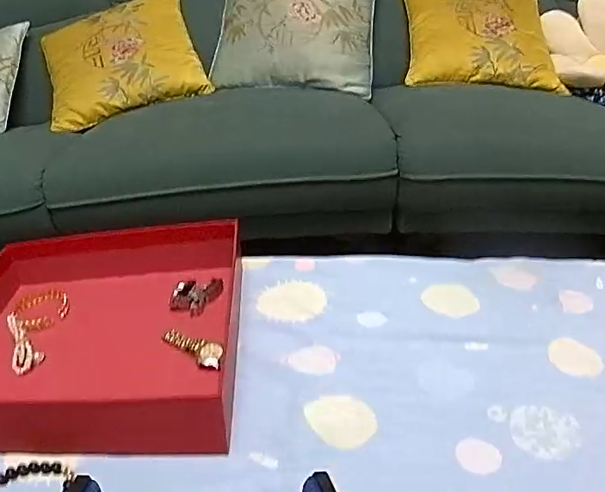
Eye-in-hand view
1. Range to the point at (58, 96)? Report lengths in centimeters. No need to be exact. Return JSON.
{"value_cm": 126}
2. Which of the point at (562, 338) or the point at (440, 37) is the shorter distance from the camera? Return JSON.
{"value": "point at (562, 338)"}
3. Guess how far the point at (336, 196) is from the lens. Report lengths in centimeters. No need to be exact. Return JSON.
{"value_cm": 100}
4. how far away is the point at (342, 40) from the camera in this shot
Report lengths in centimeters. No need to be exact. Return JSON.
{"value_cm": 127}
